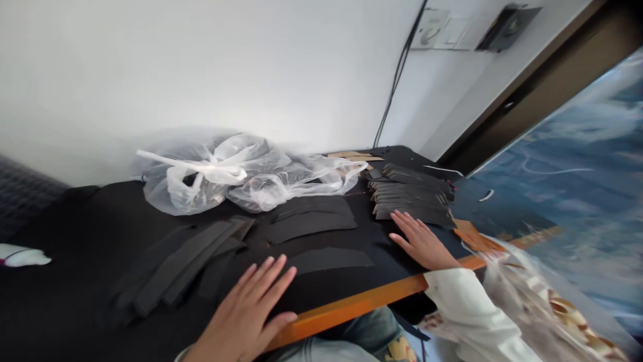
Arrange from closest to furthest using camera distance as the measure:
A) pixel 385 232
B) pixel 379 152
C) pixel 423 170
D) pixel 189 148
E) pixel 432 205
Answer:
pixel 189 148, pixel 385 232, pixel 432 205, pixel 423 170, pixel 379 152

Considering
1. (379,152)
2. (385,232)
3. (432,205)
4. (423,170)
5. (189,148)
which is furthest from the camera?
(379,152)

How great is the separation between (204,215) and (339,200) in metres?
0.383

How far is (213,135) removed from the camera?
39.9cm

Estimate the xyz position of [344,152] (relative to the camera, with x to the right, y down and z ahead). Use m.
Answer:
(0.100, -0.173, 0.760)

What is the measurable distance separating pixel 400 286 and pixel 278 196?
341 mm

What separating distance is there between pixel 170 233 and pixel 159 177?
0.590 ft

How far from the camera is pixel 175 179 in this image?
0.313 meters

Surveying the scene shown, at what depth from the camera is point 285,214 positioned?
404 mm

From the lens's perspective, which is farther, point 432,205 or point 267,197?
point 432,205

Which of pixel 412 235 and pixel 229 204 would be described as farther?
pixel 229 204

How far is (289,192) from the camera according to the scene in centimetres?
43.7

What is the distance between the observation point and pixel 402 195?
504 millimetres

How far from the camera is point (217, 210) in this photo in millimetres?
437

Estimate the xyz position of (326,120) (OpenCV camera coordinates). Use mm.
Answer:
(18, -303, 627)

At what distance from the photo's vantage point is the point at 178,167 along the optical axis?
0.314 metres

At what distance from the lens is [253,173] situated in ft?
1.448

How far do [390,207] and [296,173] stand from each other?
0.924ft

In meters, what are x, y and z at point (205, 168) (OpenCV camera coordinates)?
(-0.258, -0.038, 0.339)

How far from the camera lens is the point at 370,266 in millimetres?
345

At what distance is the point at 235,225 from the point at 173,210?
177 millimetres

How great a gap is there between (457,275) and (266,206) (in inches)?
15.54
